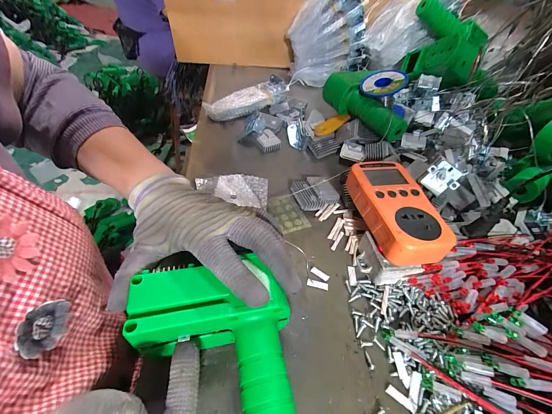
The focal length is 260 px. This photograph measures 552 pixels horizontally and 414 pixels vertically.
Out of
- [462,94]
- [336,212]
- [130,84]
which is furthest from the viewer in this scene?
[130,84]

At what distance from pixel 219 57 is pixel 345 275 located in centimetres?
58.0

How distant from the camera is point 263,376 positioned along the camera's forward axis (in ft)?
0.55

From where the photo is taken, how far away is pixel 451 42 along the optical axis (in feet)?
1.37

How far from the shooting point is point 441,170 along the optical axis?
0.28 metres

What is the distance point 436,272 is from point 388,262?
0.04 m

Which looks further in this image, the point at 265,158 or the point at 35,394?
the point at 265,158

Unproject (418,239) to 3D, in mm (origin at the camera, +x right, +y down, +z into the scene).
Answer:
(128, 29, 232)

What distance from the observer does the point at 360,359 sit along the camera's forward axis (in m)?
0.23

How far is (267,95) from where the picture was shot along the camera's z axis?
1.590ft

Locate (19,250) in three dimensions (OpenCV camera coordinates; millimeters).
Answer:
(-161, 27, 162)

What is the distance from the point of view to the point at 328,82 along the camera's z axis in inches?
17.21

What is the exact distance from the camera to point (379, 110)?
1.223 ft

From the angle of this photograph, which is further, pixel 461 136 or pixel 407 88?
pixel 407 88

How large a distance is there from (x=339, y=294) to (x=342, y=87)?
0.32 metres

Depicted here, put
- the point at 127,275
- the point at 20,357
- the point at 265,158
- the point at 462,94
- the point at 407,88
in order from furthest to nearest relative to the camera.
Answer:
the point at 407,88
the point at 462,94
the point at 265,158
the point at 127,275
the point at 20,357

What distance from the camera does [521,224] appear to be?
0.31 meters

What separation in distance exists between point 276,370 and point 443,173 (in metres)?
0.26

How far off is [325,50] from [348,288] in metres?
0.53

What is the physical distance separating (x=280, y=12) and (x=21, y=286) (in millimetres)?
755

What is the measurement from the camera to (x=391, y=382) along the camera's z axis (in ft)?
0.71

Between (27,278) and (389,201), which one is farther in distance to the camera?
(389,201)

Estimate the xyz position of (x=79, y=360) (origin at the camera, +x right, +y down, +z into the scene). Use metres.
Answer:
(-0.147, 0.115, 0.193)
